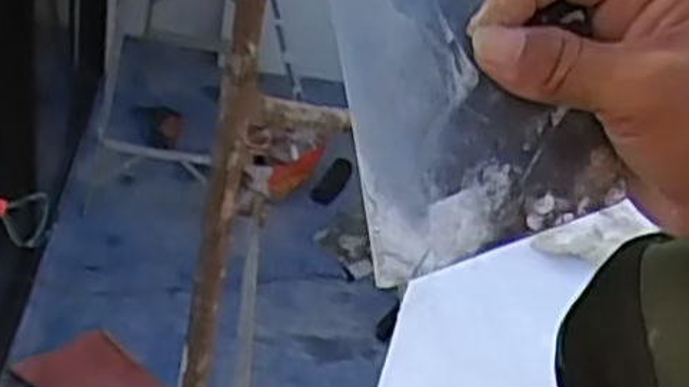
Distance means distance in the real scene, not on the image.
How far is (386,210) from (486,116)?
52 mm

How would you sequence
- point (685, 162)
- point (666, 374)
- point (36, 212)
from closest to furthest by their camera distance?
point (685, 162) < point (666, 374) < point (36, 212)

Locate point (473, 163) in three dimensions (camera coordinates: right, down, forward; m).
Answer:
(0.048, -0.011, 0.359)

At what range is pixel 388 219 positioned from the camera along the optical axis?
14.01 inches

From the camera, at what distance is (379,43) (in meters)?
0.364

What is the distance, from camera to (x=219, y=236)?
141.0cm

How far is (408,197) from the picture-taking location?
0.357m

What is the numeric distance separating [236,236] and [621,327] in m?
1.030

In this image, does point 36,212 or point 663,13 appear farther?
point 36,212

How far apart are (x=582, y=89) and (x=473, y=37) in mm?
44

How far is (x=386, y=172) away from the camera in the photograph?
1.173 ft

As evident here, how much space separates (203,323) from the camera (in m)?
1.544

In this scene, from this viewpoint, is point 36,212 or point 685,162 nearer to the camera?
point 685,162

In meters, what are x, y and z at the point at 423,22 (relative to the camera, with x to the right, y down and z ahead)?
(0.030, -0.065, 0.368)

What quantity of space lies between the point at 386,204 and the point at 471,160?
0.035 m

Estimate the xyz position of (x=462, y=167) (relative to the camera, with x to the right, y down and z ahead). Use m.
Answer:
(0.043, -0.010, 0.359)

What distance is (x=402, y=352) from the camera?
0.850 metres

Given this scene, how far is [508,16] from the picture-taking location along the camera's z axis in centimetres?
35.2

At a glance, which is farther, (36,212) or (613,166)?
(36,212)

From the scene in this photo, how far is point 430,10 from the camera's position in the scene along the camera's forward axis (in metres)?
0.369

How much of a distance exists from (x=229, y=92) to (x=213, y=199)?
234 mm

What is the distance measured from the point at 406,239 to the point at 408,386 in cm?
49.9

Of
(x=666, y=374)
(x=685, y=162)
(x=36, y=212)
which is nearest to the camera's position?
(x=685, y=162)
